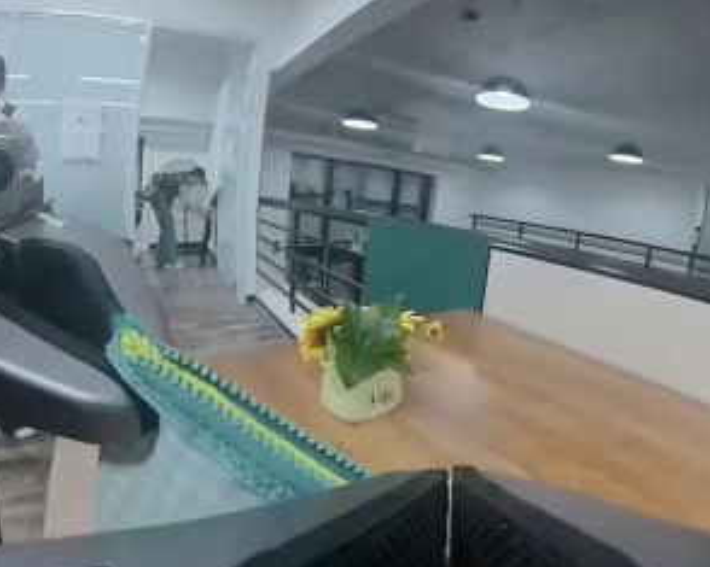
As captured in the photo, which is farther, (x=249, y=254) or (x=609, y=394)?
(x=249, y=254)

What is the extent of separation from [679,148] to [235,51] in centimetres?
550.8

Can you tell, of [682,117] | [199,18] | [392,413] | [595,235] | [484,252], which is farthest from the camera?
[595,235]

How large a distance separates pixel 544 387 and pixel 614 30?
12.150 feet

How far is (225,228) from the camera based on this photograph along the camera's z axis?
361.0cm

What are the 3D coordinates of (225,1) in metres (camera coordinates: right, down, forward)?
(-1.168, -2.273, 2.632)

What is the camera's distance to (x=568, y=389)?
59.8 cm

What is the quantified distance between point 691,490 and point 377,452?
0.434 metres

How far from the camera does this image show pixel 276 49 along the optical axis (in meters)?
2.915

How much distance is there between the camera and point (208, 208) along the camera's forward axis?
13.498 feet

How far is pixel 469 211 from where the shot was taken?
5.311 meters

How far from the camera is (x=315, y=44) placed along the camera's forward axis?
2.351 m

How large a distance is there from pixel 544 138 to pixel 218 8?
438.0 cm

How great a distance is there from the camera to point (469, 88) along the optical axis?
4065mm

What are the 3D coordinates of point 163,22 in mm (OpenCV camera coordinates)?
(-1630, -2033, 2559)

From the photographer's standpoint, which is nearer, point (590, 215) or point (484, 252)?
point (484, 252)

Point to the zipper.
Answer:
(194,408)

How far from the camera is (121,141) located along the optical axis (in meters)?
2.785
